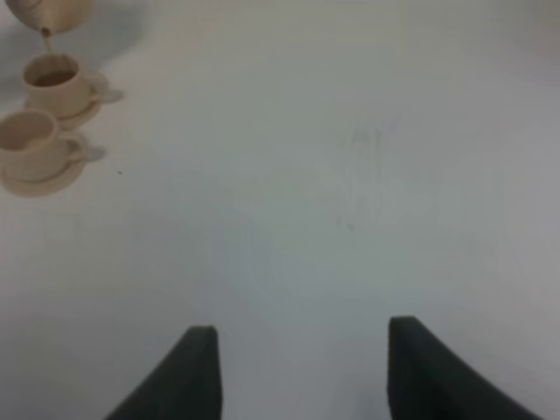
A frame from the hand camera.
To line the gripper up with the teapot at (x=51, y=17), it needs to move 196 mm left.
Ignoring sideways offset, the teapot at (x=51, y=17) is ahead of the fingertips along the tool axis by 382 mm.
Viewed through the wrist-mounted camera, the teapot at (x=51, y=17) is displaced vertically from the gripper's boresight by 55 mm up.
